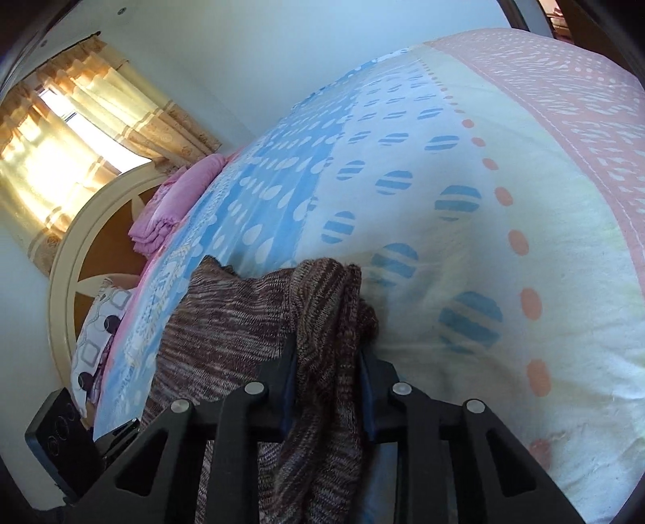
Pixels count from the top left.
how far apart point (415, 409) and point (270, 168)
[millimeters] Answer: About 465 mm
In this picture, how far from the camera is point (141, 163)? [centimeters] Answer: About 110.9 cm
